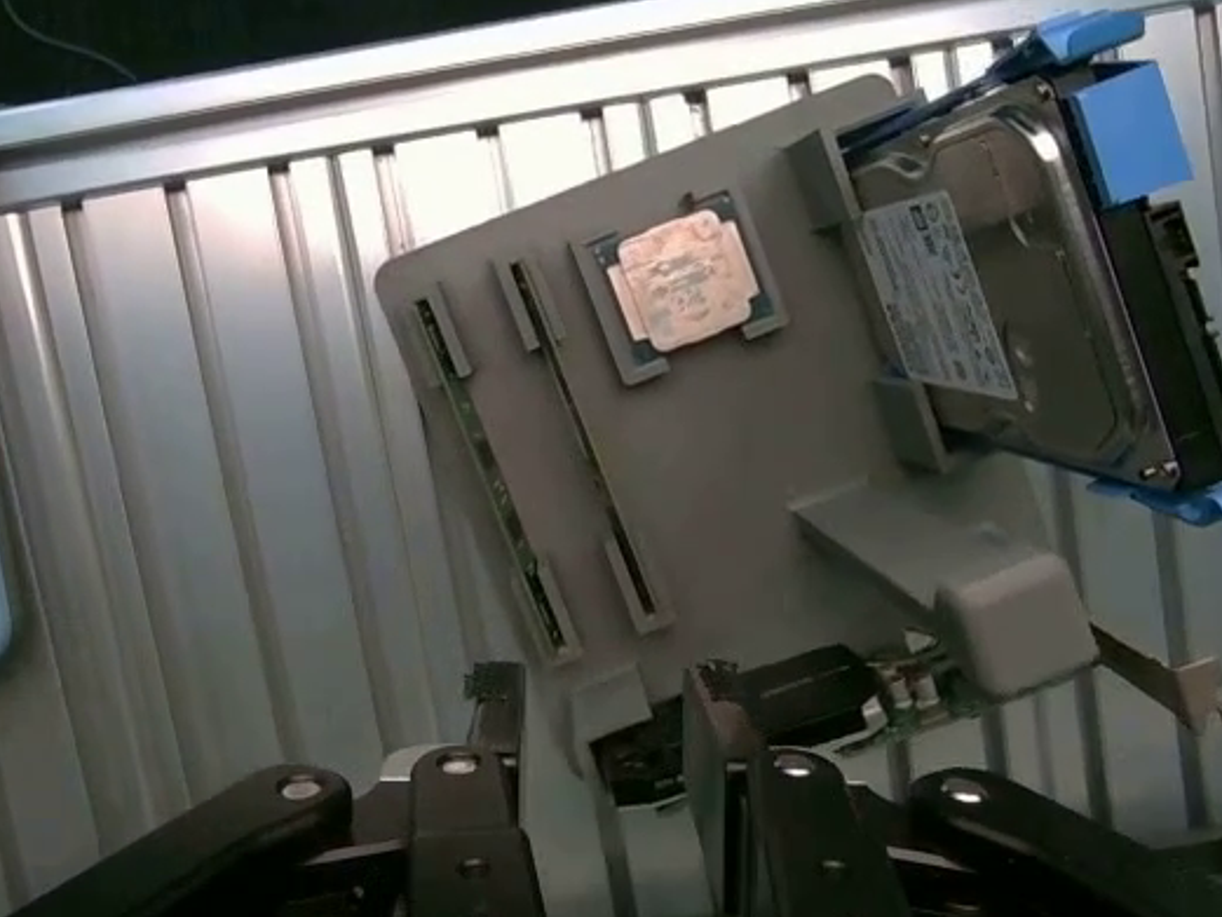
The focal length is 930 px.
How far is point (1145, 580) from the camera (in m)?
0.37
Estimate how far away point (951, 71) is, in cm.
35.3
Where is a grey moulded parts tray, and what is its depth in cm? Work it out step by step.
Location: (634, 456)
Opposite edges: (458, 501), (879, 357)
Apparent size = sqrt((879 - 458)^2 + (501 - 357)^2) = 445 px
Physical size: about 17.0 cm
Distance from the camera = focal length * physical size / apparent size = 930 * 17.0 / 445 = 35.5 cm
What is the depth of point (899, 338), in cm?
32.0
